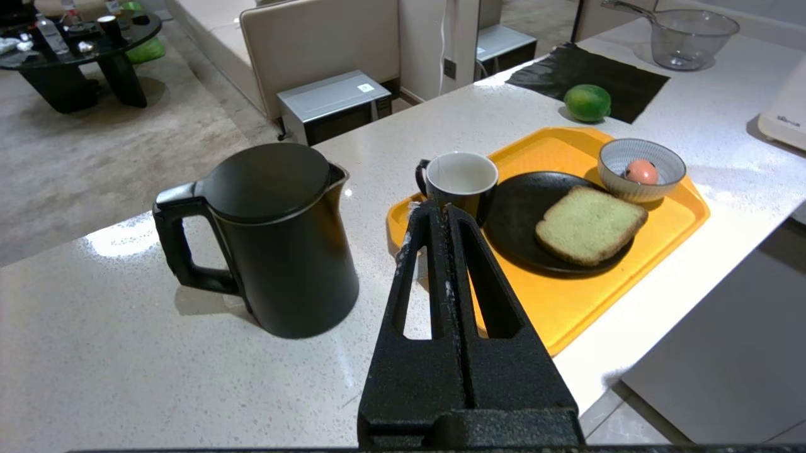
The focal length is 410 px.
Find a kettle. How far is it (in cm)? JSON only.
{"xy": [264, 197], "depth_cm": 35.9}
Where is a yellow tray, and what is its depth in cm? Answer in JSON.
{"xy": [563, 302], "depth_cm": 49.9}
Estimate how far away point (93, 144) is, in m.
2.379
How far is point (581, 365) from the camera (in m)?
0.443
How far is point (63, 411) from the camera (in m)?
0.426
